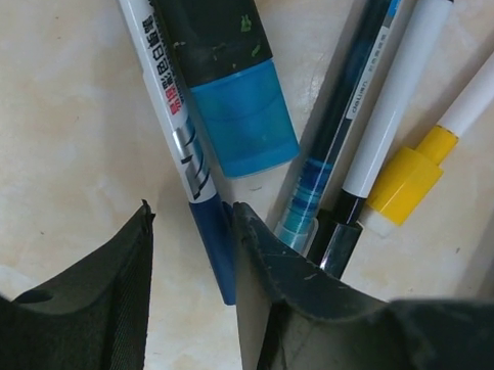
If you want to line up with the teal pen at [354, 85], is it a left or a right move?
right
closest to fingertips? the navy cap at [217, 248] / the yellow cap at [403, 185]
navy cap
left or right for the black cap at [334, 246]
right
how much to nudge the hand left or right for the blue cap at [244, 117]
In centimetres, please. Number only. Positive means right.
+1.5
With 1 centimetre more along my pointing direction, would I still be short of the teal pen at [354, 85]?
yes
